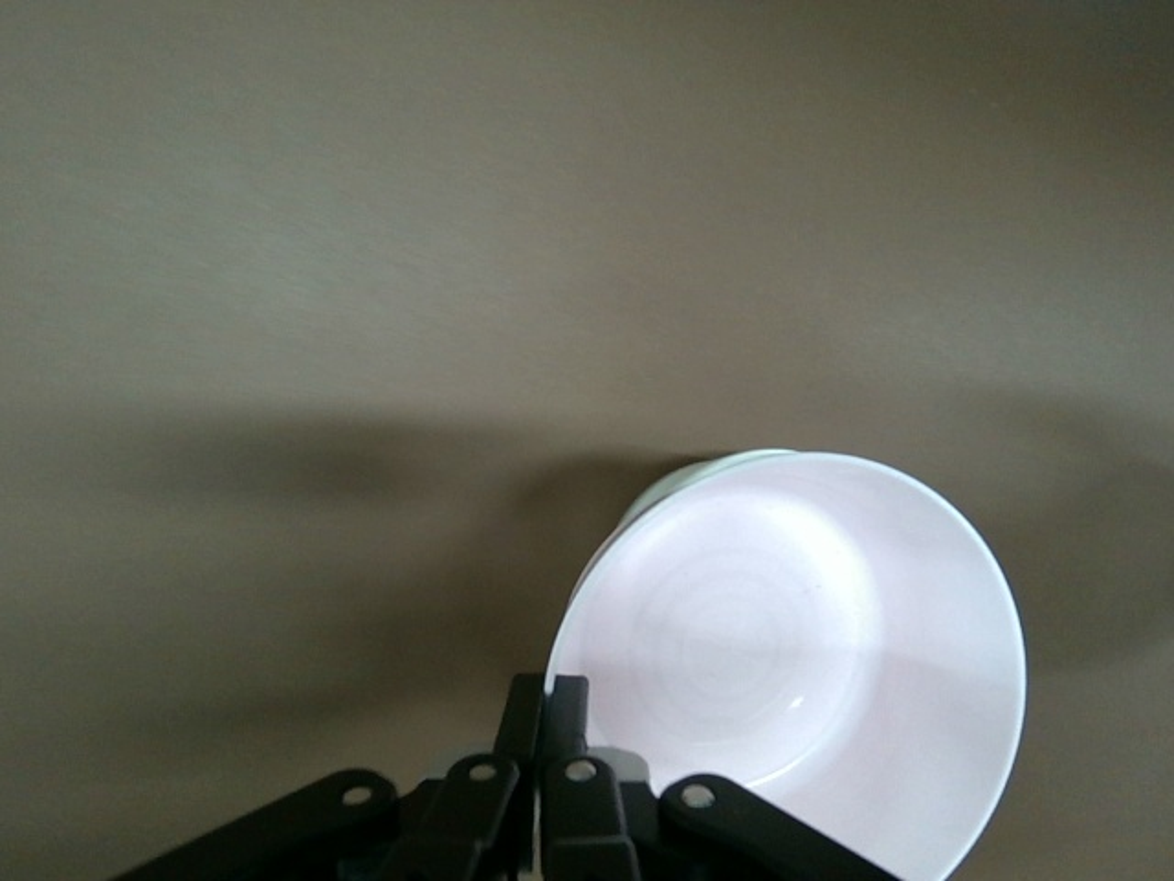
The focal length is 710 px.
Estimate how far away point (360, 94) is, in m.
0.245
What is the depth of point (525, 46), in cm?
25.9
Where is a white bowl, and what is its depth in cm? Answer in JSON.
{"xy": [793, 624], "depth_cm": 20.0}
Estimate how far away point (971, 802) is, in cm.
16.6
